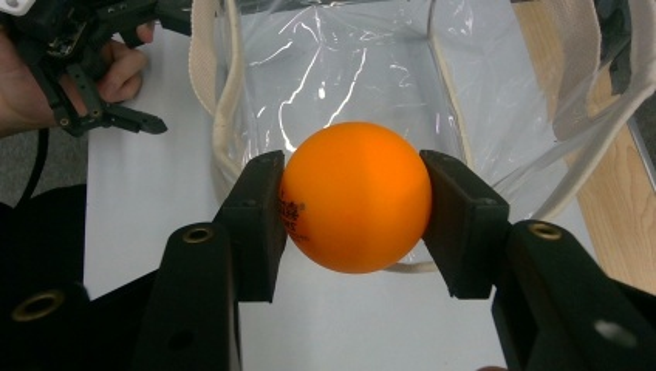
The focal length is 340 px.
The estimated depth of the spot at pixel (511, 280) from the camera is 2.9 in.
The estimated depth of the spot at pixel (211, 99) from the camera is 7.2 in.
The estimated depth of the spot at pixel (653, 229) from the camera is 13.8 in.
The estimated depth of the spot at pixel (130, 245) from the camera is 12.9 in.
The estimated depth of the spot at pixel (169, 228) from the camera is 13.1 in.
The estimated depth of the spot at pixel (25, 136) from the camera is 44.1 in.
